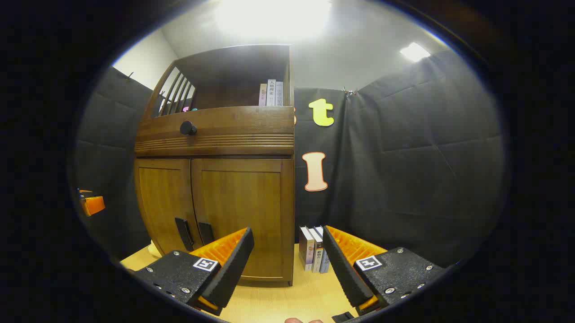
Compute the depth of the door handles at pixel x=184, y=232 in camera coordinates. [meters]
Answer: 0.290
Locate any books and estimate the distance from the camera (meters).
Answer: x=309, y=249, 0.467m
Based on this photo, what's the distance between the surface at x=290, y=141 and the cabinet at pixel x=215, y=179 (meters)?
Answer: 0.216
